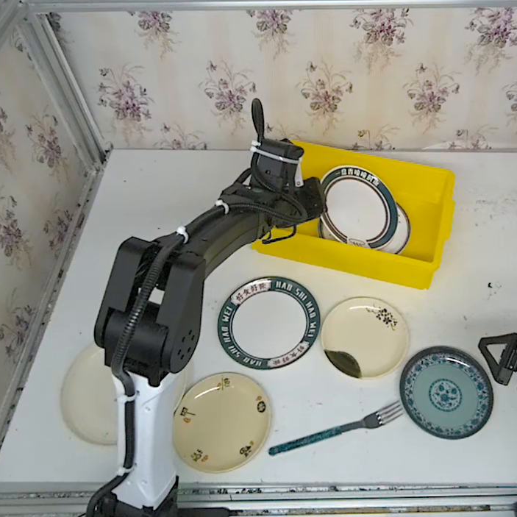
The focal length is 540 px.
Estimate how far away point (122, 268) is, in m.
0.561
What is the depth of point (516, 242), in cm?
110.0
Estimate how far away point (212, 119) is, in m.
1.220
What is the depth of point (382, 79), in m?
1.163
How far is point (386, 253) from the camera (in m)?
1.024
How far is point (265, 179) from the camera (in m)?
0.802
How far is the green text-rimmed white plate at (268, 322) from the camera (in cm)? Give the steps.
Real size ~ 17.1 cm
Edge pixels: (234, 357), (303, 288)
Size in pixels = sqrt((303 - 234)**2 + (357 - 288)**2) = 98 px
Distance from the camera = focal length * real size / size in pixels = 540 * 17.1 / 98 = 94.2 cm
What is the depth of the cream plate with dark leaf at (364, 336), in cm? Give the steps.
Real size ~ 15.2 cm
Edge pixels: (334, 366), (394, 306)
Size in pixels = sqrt((394 - 334)**2 + (366 - 306)**2) = 85 px
Distance from the camera = focal length * real size / size in pixels = 540 * 15.2 / 85 = 96.6 cm
